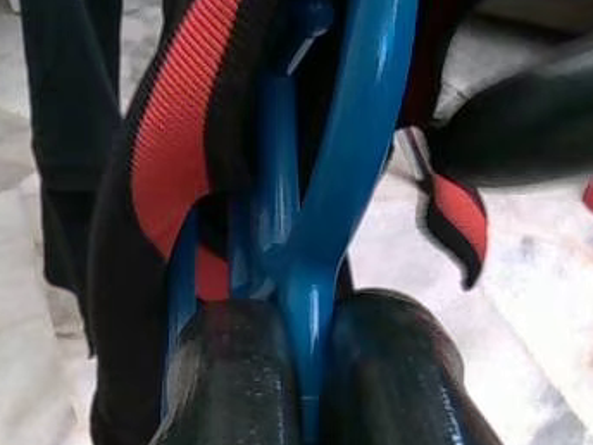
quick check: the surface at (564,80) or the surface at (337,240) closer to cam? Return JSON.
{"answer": "surface at (337,240)"}

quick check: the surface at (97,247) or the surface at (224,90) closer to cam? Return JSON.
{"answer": "surface at (224,90)"}

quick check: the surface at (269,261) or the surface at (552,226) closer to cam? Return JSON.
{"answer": "surface at (269,261)"}

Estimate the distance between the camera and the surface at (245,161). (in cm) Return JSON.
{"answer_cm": 10.9}

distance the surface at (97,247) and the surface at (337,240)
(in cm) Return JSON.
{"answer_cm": 6.4}

